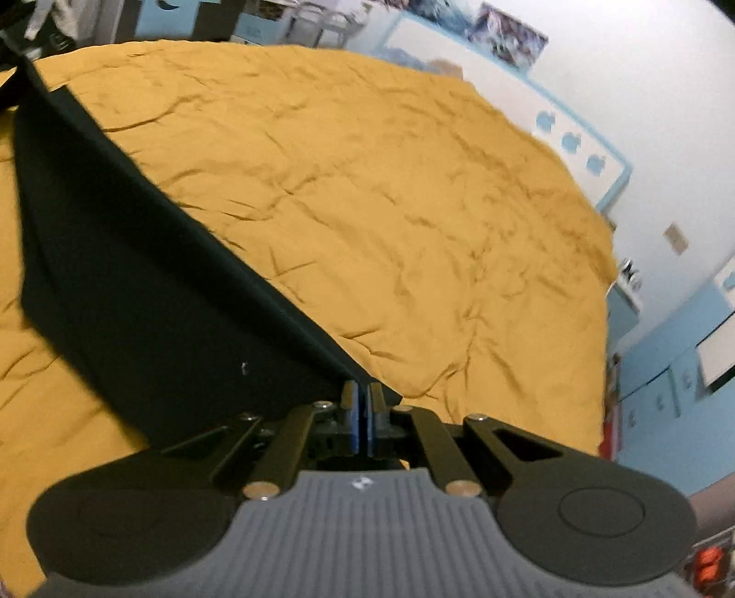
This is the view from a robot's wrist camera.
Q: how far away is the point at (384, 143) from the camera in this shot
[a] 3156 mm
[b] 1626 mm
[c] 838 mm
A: c
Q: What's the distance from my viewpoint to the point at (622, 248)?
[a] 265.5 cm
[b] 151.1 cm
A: b
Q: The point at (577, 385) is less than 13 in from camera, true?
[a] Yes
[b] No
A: b
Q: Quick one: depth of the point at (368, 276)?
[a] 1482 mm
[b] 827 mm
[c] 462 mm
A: c
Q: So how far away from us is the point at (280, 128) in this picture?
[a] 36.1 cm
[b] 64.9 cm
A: b
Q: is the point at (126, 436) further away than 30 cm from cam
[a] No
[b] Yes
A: a
